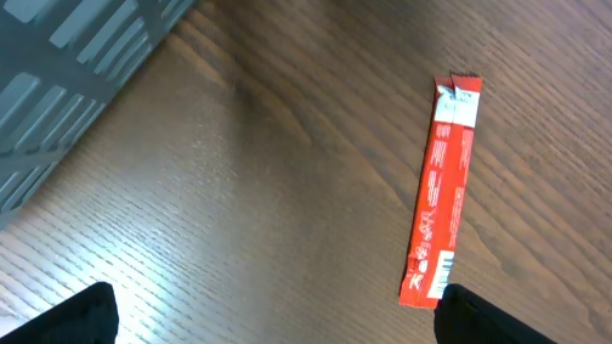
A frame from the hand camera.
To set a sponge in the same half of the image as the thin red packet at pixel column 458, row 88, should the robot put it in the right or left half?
right

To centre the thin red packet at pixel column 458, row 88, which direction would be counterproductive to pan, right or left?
left

